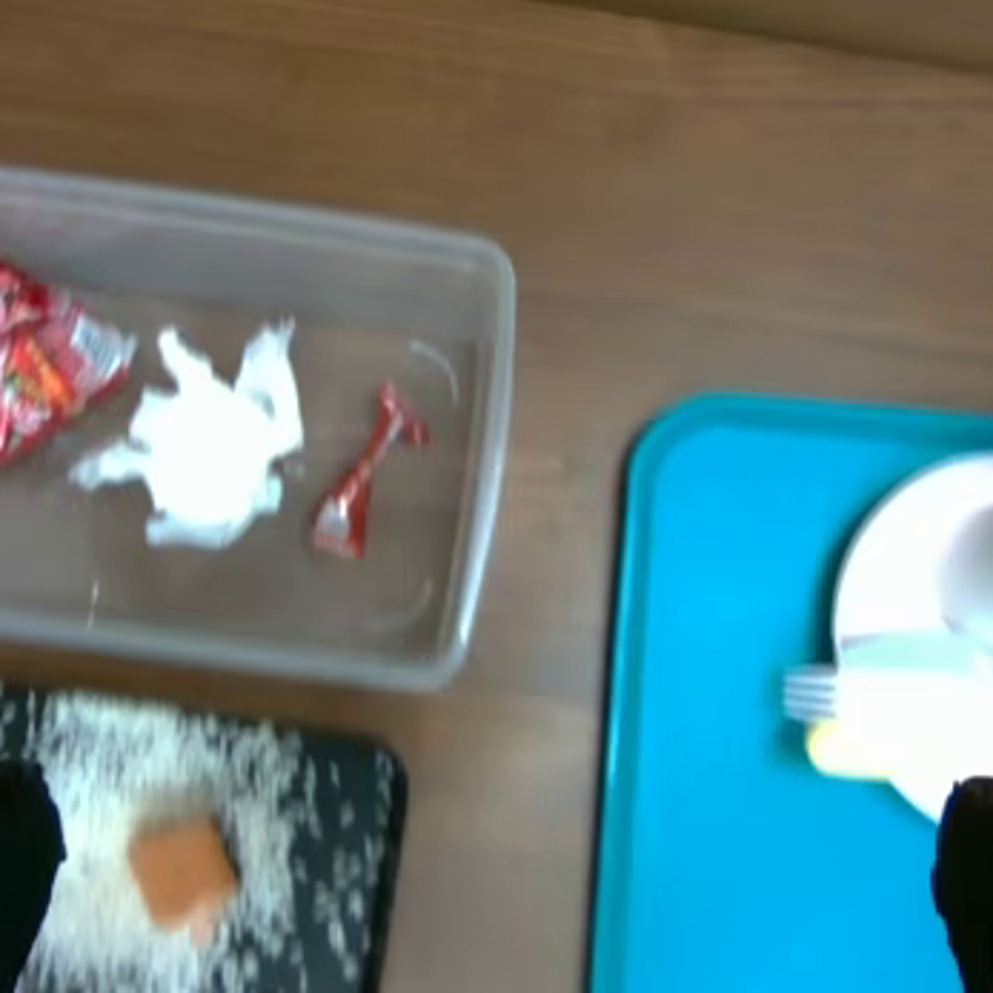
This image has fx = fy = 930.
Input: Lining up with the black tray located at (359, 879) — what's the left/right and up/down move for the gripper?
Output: Left by 0.065 m, down by 0.285 m
